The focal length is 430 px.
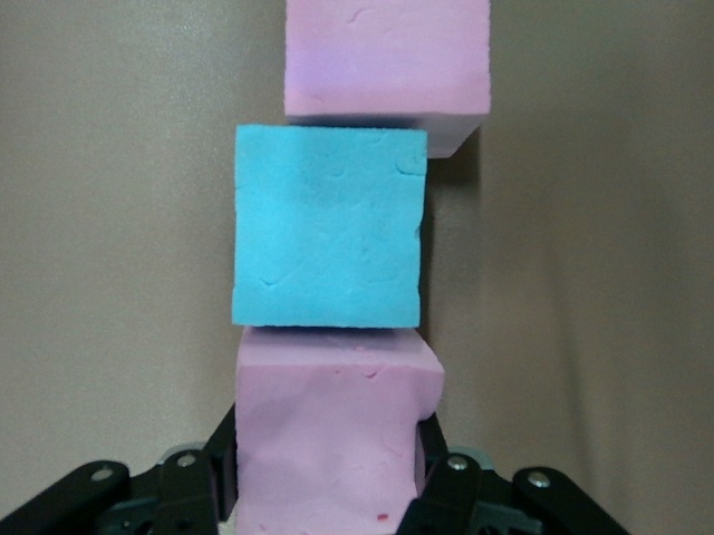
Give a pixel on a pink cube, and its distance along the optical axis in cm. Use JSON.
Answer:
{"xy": [329, 447], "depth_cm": 12.9}

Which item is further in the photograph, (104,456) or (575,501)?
(104,456)

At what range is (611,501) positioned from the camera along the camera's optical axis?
0.21 m

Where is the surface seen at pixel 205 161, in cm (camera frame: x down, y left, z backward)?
(-4.8, 6.6, -18.4)

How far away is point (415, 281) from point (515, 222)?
8.7 centimetres

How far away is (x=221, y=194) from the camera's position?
0.18 meters

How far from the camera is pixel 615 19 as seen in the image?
7.81 inches

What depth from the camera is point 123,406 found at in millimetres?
185

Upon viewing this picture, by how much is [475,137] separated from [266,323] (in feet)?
0.41

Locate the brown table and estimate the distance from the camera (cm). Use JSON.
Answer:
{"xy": [113, 223], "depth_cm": 18.1}

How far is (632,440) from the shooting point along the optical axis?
208 mm

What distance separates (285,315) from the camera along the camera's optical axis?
0.434 feet

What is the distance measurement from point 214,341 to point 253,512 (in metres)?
0.08

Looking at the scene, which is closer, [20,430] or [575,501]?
[575,501]

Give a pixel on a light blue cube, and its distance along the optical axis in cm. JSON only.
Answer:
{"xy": [331, 226], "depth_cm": 13.2}

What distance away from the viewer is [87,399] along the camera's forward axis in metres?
0.18

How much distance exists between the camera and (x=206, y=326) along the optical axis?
18.7 centimetres

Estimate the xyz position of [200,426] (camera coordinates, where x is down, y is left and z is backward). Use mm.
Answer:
(67, 70, -188)

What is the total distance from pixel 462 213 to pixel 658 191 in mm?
97

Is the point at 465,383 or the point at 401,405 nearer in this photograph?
the point at 401,405
